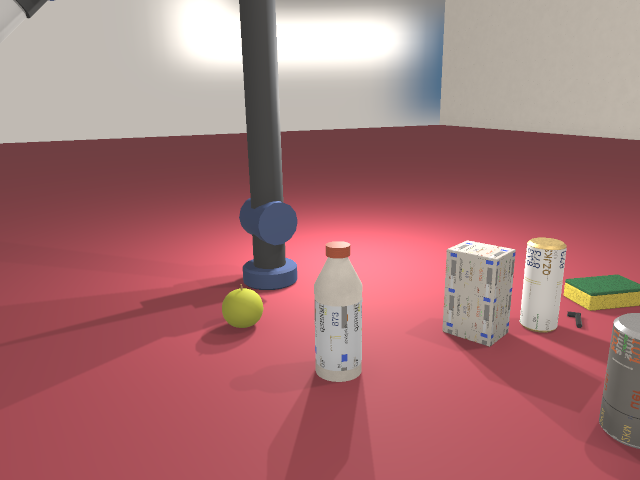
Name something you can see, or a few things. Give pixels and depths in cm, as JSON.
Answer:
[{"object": "can", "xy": [542, 284], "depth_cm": 74.8}, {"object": "box", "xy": [478, 291], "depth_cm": 72.3}]

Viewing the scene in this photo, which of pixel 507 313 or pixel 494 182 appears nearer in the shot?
pixel 507 313

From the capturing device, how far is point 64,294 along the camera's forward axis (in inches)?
37.36

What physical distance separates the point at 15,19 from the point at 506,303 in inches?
30.69

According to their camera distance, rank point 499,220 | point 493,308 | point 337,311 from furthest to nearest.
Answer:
point 499,220 → point 493,308 → point 337,311

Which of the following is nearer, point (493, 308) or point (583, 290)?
point (493, 308)

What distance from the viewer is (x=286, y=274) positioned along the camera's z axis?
956mm

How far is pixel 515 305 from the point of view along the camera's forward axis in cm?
87.0

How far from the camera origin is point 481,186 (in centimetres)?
197.3

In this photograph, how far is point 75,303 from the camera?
90.7cm

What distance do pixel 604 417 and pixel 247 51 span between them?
28.60 inches

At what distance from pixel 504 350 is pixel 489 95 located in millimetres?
4803

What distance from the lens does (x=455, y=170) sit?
238.9 centimetres

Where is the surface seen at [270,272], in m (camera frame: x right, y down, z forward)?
(-0.090, 0.059, 0.945)

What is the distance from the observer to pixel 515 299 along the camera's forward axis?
2.936ft

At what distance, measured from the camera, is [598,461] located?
0.50 metres

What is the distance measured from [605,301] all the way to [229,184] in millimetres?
1544

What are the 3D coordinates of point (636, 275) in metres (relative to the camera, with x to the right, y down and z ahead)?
(0.611, 0.069, 1.002)
